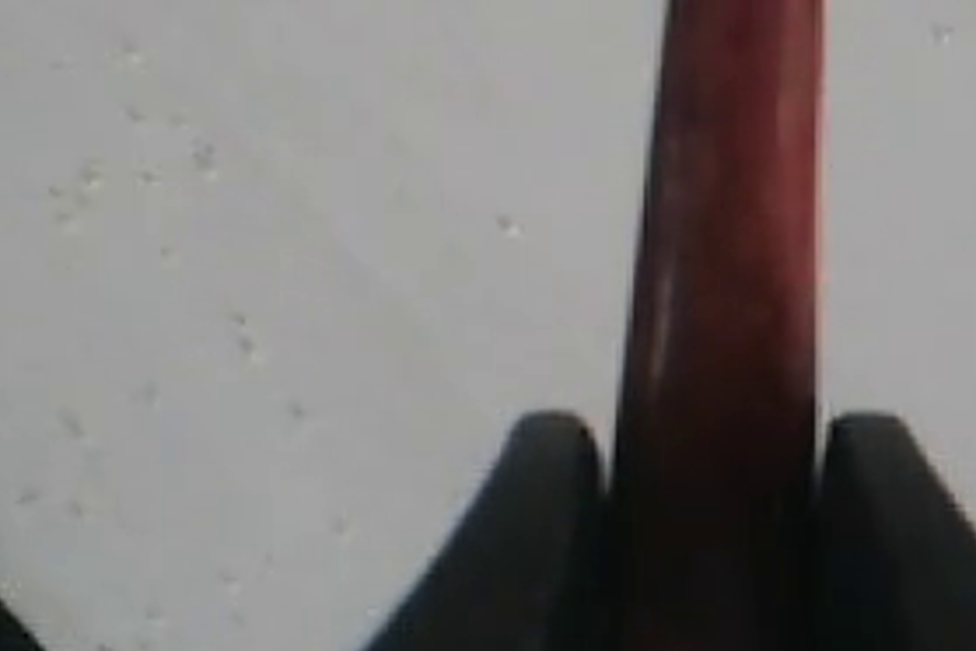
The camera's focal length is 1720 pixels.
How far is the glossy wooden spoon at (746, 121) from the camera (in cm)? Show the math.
Real span ≈ 1.0 cm
Edge pixels: (655, 115), (816, 126)
Span in the image = √((816 − 655)² + (126 − 115)²) = 161 px
Depth = focal length × real span / span in the image = 1720 × 1.0 / 161 = 10.7 cm
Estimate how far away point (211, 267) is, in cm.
27.7
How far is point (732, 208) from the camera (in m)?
0.107
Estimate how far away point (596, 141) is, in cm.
26.8
